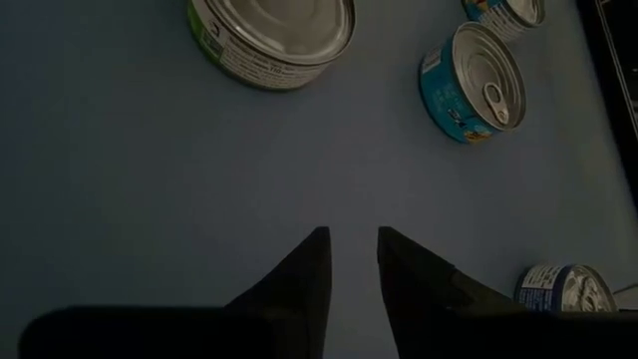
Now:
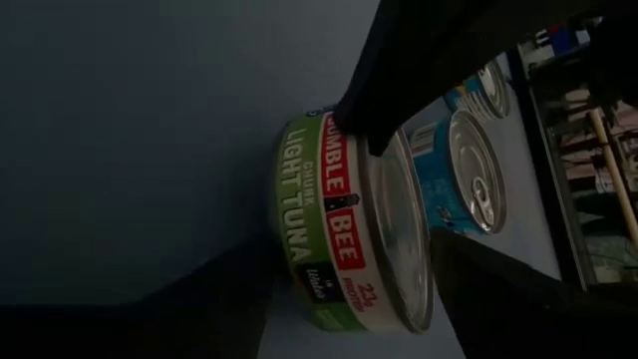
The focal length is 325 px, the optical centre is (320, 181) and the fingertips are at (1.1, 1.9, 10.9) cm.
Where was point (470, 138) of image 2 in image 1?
[481, 47]
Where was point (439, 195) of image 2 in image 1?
[448, 99]
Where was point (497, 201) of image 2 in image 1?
[517, 101]
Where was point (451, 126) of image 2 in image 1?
[455, 37]
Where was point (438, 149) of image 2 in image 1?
[444, 60]
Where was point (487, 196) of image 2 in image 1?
[502, 98]
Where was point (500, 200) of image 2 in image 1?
[521, 100]
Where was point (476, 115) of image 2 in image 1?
[500, 27]
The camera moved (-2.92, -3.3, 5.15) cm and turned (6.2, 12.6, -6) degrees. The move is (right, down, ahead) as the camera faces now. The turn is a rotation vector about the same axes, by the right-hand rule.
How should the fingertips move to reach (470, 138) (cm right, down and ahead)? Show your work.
Match in image 1: (481, 47)
Lens distortion: small
Corrected for the turn = (481, 47) rotated by (-6.2, -12.6, 6) degrees = (405, 107)
Shift in x = 405 - 470 = -65 px
Pixels from centre = 405 - 320 = 85 px
Depth = (focal length * move right - pixels from centre * move ahead) / shift = (325 * (-2.92) - 85 * 5.15) / (-65) = (-949 - 437.75) / (-65) = -1386.75 / (-65) = 21.3 cm
Right of the camera = (x - centre x) * depth / focal length = (470 - 320) * 21.3 / 325 = 9.8 cm
Down from the camera = (y - centre y) * depth / focal length = (138 - 181) * 21.3 / 325 = -2.8 cm
From the fingertips = (right, down, depth) - fingertips = (9.8, -2.8, 21.3) - (1.1, 1.9, 10.9) = (8.7, -4.7, 10.4) cm
If I closed now, would that point be between the fingertips? no
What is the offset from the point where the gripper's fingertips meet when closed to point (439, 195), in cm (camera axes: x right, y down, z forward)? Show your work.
Match in image 1: (448, 99)
Lens distortion: small
Corrected for the turn = (448, 99) rotated by (-6.2, -12.6, 6) degrees = (375, 148)
Shift in x = 375 - 439 = -64 px
Pixels from centre = 375 - 320 = 55 px
Depth = (focal length * move right - pixels from centre * move ahead) / shift = (325 * (-2.92) - 55 * 5.15) / (-64) = (-949 - 283.25) / (-64) = -1232.25 / (-64) = 19.3 cm
Right of the camera = (x - centre x) * depth / focal length = (439 - 320) * 19.3 / 325 = 7.1 cm
Down from the camera = (y - centre y) * depth / focal length = (195 - 181) * 19.3 / 325 = 0.8 cm
From the fingertips = (right, down, depth) - fingertips = (7.1, 0.8, 19.3) - (1.1, 1.9, 10.9) = (6.0, -1.1, 8.4) cm
If I closed now, would that point be between the fingertips? no
